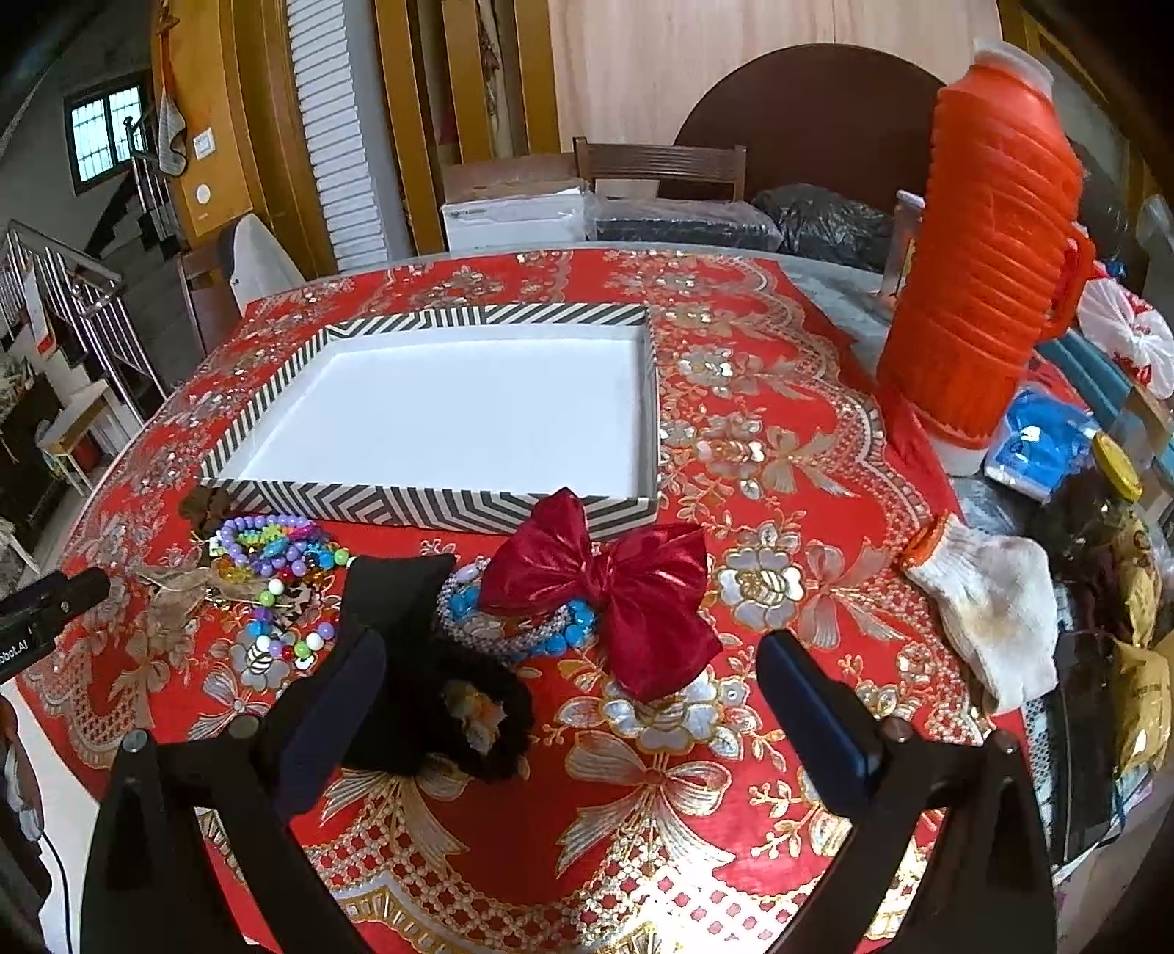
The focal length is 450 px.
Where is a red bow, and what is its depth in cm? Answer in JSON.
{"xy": [642, 588], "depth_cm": 19.2}
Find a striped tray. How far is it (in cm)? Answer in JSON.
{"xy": [263, 485], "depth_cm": 23.9}
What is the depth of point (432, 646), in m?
0.181
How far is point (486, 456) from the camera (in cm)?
29.1
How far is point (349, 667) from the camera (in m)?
0.083
